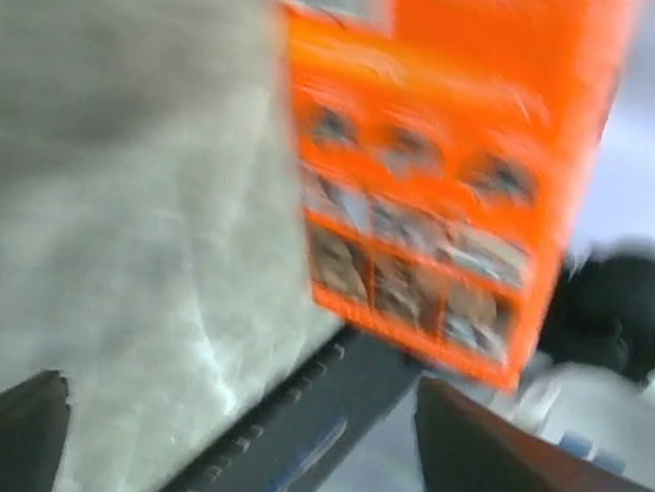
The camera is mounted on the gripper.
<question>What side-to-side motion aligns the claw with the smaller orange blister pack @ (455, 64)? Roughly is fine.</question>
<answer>Close to 6 centimeters right.</answer>
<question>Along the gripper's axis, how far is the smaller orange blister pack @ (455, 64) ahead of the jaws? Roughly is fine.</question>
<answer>That'd be 9 centimeters.</answer>
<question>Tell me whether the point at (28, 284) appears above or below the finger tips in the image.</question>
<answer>In the image, the point at (28, 284) is above the finger tips.</answer>
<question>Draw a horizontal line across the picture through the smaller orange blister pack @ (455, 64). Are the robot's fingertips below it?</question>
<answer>Yes.</answer>
